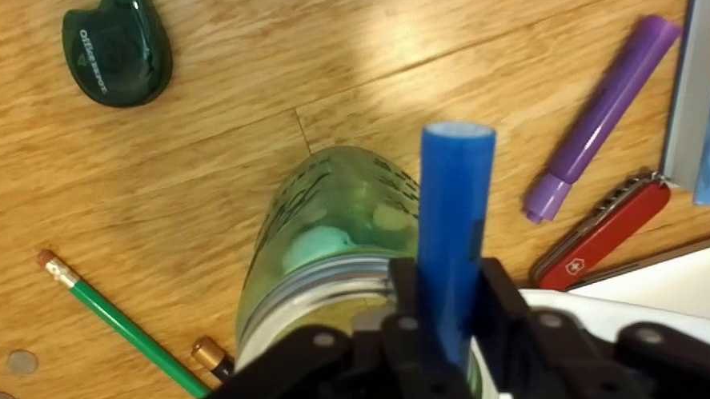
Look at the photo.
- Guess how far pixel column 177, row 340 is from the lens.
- 36.2 cm
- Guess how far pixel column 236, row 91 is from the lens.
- 31.8 cm
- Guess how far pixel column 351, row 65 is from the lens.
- 31.7 cm
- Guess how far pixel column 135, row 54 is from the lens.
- 29.2 cm
